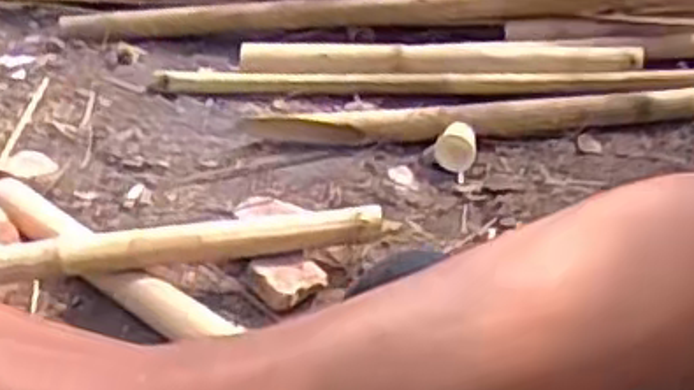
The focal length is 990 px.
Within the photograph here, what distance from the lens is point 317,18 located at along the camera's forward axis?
2207mm

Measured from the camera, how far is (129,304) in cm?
140.4

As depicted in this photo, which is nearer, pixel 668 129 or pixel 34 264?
pixel 34 264

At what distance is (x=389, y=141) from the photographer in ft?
5.83

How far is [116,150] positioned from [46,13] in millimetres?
627

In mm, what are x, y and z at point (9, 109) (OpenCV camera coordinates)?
(-637, -159, 1937)

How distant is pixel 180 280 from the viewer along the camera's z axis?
4.825ft

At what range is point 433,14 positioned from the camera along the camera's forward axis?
2.15m

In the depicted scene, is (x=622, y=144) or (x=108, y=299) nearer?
(x=108, y=299)

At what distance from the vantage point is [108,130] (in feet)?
6.12

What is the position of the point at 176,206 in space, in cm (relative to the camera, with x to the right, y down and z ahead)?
(-27.8, 2.0, 164.9)

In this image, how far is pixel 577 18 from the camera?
211.0 centimetres

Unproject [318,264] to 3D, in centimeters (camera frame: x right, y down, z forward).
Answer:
(-3.9, 10.1, 142.5)

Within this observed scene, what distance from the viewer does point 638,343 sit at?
338 mm

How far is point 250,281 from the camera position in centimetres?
141.3

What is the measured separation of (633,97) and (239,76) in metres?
0.78

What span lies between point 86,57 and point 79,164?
456 mm

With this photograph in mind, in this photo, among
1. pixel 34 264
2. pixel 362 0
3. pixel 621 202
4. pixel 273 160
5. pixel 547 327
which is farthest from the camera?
pixel 362 0

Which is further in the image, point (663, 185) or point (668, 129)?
point (668, 129)

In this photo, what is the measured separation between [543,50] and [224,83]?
25.99 inches

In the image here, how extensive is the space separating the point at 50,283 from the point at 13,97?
692mm

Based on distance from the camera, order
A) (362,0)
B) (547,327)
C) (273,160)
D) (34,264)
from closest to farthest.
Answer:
(547,327), (34,264), (273,160), (362,0)

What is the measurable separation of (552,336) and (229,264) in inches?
45.78
